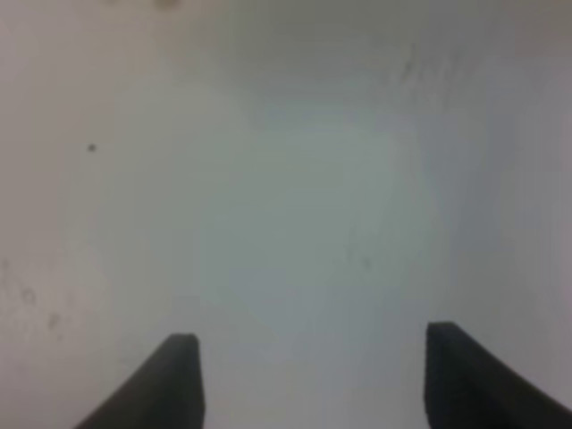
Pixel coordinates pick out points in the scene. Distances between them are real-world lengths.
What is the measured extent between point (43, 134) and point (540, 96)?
252 mm

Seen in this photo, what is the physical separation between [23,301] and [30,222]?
1.57 inches

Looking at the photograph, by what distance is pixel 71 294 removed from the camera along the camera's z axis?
0.890 ft

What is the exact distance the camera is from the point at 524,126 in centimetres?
29.4

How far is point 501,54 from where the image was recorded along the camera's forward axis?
0.933 ft

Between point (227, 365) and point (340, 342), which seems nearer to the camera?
point (227, 365)

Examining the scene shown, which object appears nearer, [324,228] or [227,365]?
[227,365]

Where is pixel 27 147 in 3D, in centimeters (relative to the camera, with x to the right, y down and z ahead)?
(-12.1, -3.2, 25.6)

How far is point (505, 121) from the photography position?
29.2cm

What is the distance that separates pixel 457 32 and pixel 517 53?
35 millimetres

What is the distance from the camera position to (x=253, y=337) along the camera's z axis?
29.1 cm

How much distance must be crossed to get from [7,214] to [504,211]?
0.255 metres

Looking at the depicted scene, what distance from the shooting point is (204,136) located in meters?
0.268

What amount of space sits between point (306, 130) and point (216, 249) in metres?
0.076

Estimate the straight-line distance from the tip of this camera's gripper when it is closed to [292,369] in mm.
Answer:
186

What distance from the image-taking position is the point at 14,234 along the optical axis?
0.858ft

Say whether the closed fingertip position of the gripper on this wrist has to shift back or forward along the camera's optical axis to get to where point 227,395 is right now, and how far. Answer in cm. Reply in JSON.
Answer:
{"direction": "back", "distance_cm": 2.3}

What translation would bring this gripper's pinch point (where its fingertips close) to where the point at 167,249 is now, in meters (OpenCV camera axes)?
(-0.063, -0.013, 0.154)

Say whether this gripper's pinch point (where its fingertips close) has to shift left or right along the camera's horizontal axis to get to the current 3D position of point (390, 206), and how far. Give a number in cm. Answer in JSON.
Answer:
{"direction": "right", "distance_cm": 5.2}

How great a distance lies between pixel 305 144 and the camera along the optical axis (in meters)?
0.276

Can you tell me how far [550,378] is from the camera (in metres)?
0.330

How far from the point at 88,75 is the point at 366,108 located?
135 mm

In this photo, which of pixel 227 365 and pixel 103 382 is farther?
pixel 103 382

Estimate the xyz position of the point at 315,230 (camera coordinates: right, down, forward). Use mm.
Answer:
(14, 8, 285)

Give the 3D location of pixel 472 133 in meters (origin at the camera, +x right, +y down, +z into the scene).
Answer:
(0.097, -0.043, 0.290)
